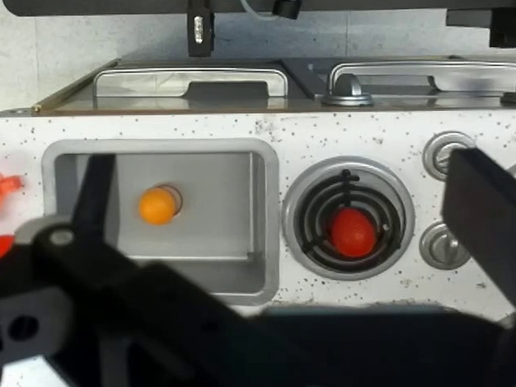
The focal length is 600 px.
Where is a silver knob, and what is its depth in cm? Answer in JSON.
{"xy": [447, 255], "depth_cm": 65.7}
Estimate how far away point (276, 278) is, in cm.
67.1
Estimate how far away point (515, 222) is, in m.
0.129
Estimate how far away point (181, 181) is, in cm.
71.6
